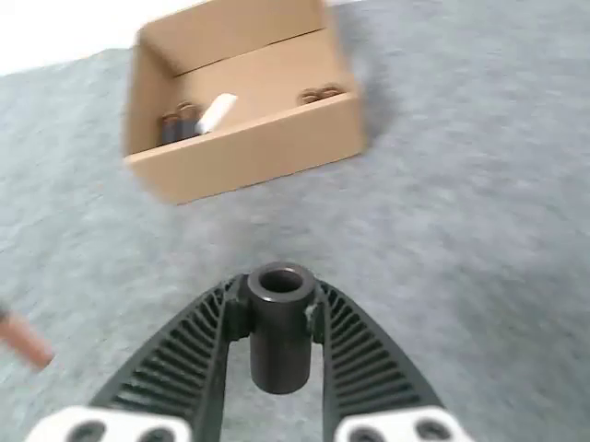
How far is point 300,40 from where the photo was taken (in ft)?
1.485

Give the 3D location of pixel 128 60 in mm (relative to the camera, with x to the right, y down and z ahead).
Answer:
(-223, -206, 533)

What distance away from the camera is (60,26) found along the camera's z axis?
1.725ft

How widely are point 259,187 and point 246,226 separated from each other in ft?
0.129

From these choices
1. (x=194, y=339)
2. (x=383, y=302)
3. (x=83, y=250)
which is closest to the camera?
(x=194, y=339)

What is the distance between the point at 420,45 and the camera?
40.6 cm

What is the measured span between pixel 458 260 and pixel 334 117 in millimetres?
137

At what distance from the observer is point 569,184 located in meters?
0.298

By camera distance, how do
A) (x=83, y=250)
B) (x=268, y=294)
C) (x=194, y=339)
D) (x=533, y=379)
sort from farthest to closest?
(x=83, y=250), (x=533, y=379), (x=268, y=294), (x=194, y=339)

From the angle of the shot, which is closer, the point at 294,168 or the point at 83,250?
the point at 294,168

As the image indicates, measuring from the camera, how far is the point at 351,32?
44.4cm

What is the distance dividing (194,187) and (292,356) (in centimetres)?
25.4

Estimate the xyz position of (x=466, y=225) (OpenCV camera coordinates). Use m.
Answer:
(0.119, 0.003, 0.302)

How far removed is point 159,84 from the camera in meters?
0.434

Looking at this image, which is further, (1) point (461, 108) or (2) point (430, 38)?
(2) point (430, 38)

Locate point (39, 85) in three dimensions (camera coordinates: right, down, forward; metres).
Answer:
(-0.356, -0.183, 0.560)

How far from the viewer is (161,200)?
392 mm

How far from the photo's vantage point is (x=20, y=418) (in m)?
0.315

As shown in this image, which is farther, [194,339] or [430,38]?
[430,38]

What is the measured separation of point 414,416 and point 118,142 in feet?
1.482

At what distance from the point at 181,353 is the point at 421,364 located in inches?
8.15

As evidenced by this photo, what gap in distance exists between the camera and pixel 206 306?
4.49 inches

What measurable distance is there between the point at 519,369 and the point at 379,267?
0.107 metres
